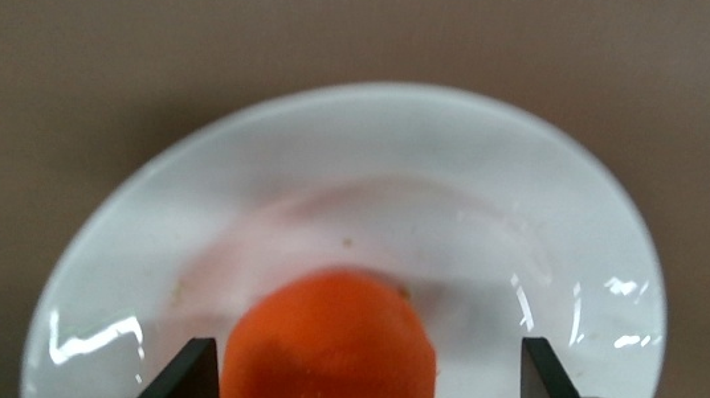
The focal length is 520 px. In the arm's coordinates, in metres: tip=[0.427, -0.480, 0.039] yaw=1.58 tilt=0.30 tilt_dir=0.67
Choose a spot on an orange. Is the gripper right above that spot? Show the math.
Orange: at (329, 368)
Where the gripper would land: (370, 348)
Offset right in the image ~ -0.014 m
Offset up in the image ~ 0.001 m
Image right, in the arm's axes = (cos(yaw), sin(yaw)) = (cos(1.58), sin(1.58)) = (-0.009, 1.000)
Image up, in the arm's axes = (-sin(yaw), cos(yaw)) = (-1.000, -0.009)
Move = offset right * image right + offset up * image up = -0.014 * (-0.009, 1.000) + 0.001 * (-1.000, -0.009) = (-0.001, -0.014) m
Target = tip + move = (0.427, -0.480) + (-0.001, -0.014) = (0.426, -0.494) m
Distance to move = sqrt((-0.001)**2 + (-0.014)**2) = 0.014 m
Lined up (within 0.02 m)? 0.014 < 0.02, so yes
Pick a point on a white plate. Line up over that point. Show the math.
White plate: at (444, 189)
Where the gripper would land: (370, 348)
Offset right in the image ~ 0.033 m
Offset up in the image ~ 0.038 m
Image right, in the arm's axes = (cos(yaw), sin(yaw)) = (cos(1.58), sin(1.58)) = (-0.009, 1.000)
Image up, in the arm's axes = (-sin(yaw), cos(yaw)) = (-1.000, -0.009)
Move = offset right * image right + offset up * image up = 0.033 * (-0.009, 1.000) + 0.038 * (-1.000, -0.009) = (-0.038, 0.033) m
Target = tip + move = (0.427, -0.480) + (-0.038, 0.033) = (0.389, -0.447) m
Distance to move = sqrt((-0.038)**2 + 0.033**2) = 0.050 m
Lined up before moving (within 0.02 m)? 0.050 >= 0.02, so no
